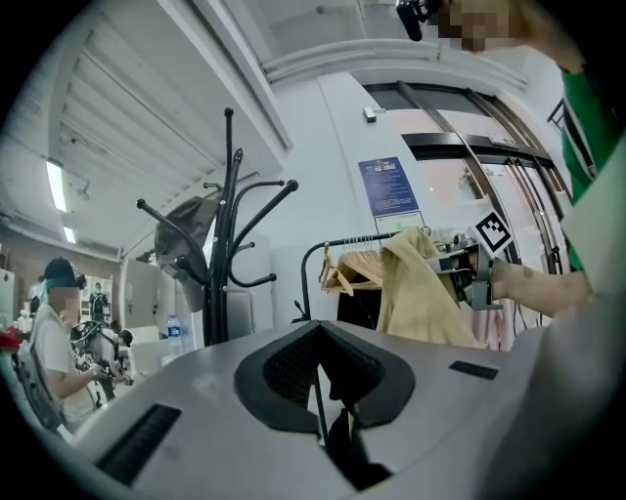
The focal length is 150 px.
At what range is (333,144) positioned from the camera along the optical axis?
3.660ft

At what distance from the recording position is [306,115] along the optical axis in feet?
4.370

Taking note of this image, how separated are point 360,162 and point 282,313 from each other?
1201mm

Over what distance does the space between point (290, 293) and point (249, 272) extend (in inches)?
12.49

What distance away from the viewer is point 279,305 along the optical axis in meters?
0.914

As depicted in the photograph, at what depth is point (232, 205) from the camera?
1.085ft

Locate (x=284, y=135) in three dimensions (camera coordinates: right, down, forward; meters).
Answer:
(-0.285, -1.033, 1.127)

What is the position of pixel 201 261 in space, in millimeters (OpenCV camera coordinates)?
(-241, 25, 268)

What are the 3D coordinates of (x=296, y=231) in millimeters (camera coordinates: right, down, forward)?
(-130, -120, 1008)

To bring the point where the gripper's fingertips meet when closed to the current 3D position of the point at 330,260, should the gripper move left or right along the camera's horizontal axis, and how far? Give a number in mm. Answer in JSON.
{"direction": "right", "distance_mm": 55}

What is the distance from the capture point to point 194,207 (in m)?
0.293

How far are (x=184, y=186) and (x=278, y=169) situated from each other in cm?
135.1

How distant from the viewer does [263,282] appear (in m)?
0.353

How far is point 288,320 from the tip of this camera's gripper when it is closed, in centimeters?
88.1

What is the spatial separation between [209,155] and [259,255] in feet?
4.154

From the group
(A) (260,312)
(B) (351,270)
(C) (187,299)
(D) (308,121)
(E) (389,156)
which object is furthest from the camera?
(D) (308,121)

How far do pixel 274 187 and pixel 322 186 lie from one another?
42.1cm

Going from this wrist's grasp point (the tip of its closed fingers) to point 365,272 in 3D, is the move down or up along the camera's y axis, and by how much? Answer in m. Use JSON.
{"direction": "down", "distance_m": 0.033}

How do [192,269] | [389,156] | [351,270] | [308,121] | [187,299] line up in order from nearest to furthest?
[192,269], [187,299], [351,270], [389,156], [308,121]

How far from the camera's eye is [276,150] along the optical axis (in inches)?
42.76

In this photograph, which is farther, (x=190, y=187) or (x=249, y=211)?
(x=190, y=187)

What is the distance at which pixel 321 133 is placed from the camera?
119.3cm

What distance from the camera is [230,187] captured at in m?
0.331

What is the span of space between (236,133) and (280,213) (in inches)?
26.39

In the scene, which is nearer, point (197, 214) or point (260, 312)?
point (197, 214)

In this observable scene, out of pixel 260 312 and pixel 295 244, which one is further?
pixel 295 244

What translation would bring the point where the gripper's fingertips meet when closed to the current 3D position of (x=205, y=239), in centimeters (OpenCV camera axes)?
(-25.4, -7.5, 17.7)
